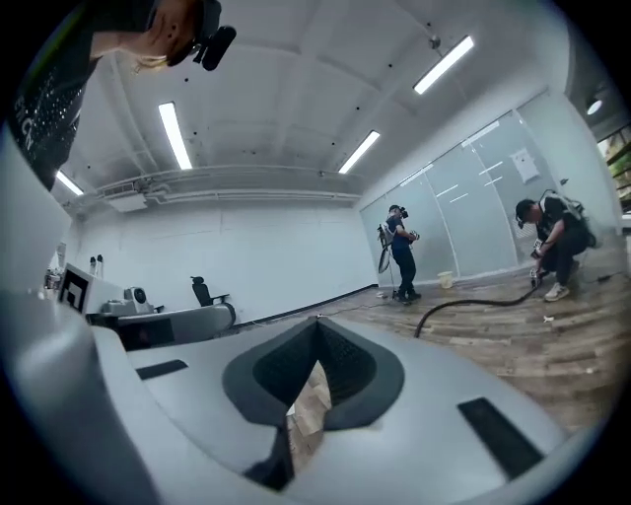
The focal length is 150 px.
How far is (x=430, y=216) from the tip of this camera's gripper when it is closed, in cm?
347.9

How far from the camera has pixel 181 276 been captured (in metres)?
2.418

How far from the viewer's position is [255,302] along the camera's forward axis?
2927 mm

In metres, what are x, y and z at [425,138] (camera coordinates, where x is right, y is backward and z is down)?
(2.232, -2.260, -2.278)

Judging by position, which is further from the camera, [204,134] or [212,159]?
[212,159]

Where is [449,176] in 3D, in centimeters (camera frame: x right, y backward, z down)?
(246.5, -208.7, -135.9)

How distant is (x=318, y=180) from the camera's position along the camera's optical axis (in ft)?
13.654

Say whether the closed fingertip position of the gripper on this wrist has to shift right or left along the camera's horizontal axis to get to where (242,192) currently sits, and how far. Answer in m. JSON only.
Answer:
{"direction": "left", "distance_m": 1.586}

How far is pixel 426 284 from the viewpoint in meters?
2.803

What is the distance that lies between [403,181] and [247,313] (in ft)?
14.769

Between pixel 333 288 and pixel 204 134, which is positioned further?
pixel 333 288

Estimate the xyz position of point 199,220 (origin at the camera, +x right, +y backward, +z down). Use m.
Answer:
(-2.671, -2.831, -0.634)

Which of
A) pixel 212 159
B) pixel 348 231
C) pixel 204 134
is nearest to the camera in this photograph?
pixel 204 134

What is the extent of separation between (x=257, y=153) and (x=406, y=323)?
4.293 m

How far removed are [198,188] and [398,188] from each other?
4709 mm

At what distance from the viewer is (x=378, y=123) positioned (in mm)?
2586

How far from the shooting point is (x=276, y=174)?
11.568 ft

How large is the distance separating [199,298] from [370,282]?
4211 millimetres

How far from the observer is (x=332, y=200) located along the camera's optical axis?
4.453m

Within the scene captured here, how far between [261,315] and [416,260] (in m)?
3.631

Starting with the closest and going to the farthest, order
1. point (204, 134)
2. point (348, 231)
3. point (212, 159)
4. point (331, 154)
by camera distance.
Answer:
point (204, 134) < point (212, 159) < point (331, 154) < point (348, 231)

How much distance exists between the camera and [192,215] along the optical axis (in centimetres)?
278.2

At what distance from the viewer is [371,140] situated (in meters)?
2.254

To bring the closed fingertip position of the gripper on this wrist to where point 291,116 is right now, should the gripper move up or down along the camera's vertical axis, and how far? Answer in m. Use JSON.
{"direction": "up", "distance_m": 2.568}

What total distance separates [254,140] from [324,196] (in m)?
2.159

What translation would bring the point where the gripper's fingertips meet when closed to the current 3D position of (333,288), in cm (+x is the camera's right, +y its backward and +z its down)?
(42.3, -365.0, 98.3)

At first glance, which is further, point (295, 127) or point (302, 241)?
point (302, 241)
